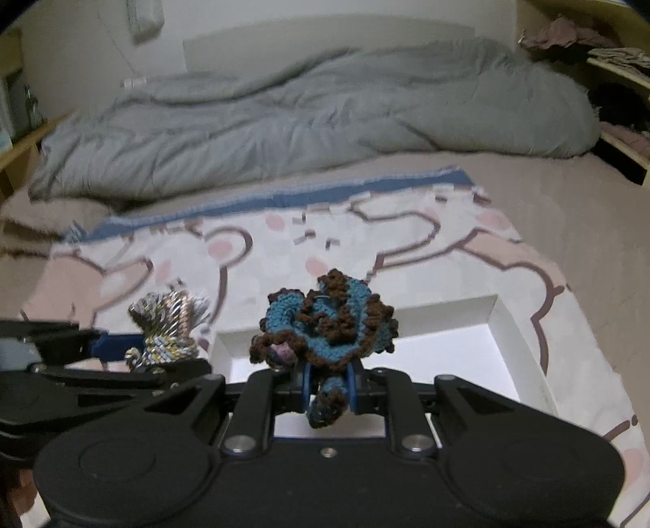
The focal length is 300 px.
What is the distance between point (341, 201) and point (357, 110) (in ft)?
0.969

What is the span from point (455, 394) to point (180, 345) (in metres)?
0.156

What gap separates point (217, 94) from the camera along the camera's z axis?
2.510 feet

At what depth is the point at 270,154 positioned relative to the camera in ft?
2.117

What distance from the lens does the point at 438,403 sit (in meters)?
0.084

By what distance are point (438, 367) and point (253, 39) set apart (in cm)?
116.7

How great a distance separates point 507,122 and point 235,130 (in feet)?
2.378

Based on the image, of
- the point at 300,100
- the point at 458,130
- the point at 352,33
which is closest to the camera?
the point at 458,130

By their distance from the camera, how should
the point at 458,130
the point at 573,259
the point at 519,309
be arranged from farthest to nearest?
the point at 458,130
the point at 573,259
the point at 519,309

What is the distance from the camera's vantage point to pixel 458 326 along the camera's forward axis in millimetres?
324

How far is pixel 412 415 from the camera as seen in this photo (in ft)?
0.224

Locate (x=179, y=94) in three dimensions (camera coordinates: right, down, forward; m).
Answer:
(-0.480, -0.594, 0.729)

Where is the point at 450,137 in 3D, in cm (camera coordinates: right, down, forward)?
(29.9, -36.7, 66.0)

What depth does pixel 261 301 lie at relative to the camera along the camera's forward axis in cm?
39.0

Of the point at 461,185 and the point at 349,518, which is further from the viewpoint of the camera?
the point at 461,185

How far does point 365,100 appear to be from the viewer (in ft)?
2.140

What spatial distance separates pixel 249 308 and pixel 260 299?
0.020 m

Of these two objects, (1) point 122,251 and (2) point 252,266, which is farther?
(1) point 122,251

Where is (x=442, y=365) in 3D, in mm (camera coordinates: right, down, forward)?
(116, 87, 297)

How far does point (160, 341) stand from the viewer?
0.162m

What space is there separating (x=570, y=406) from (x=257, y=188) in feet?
2.208

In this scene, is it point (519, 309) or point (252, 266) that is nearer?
point (519, 309)

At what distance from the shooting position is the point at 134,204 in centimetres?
66.8
